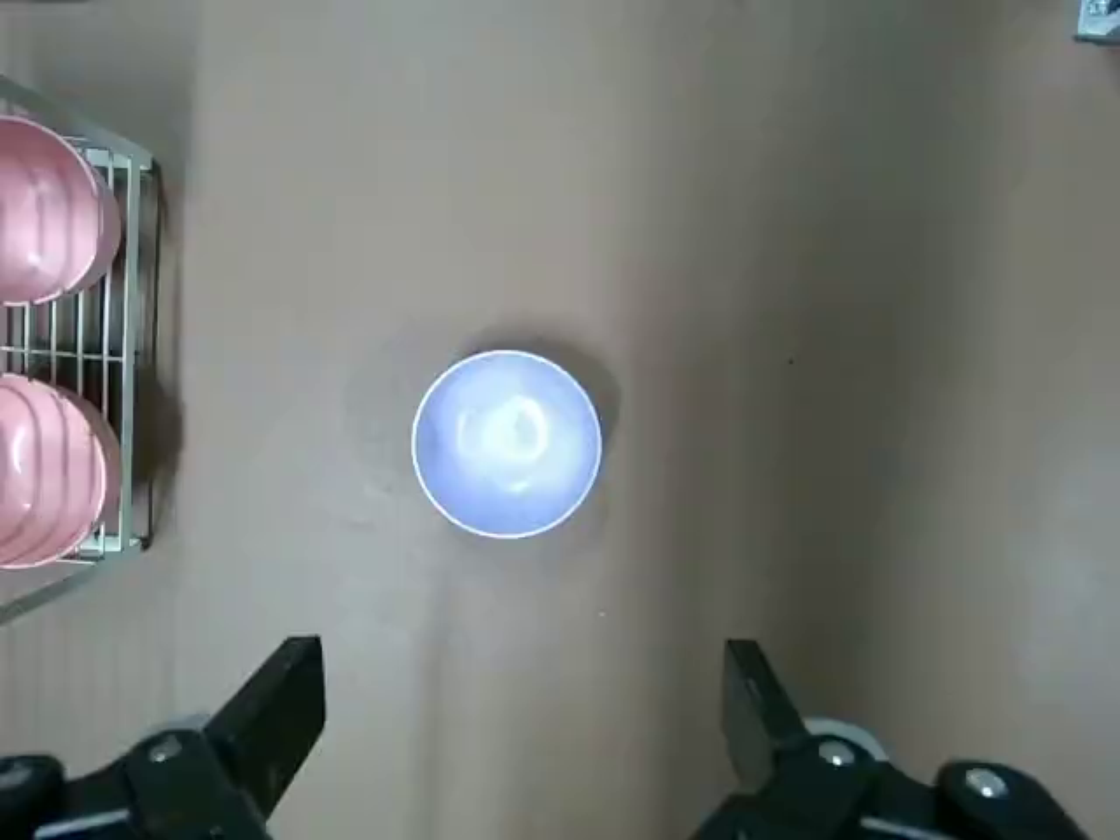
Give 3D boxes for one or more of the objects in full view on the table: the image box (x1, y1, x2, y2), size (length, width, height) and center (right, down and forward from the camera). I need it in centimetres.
1. blue bowl: [411, 350, 602, 539]; [13.8, 13.8, 3.7]; [-4.1, 1.8, 52.6] cm

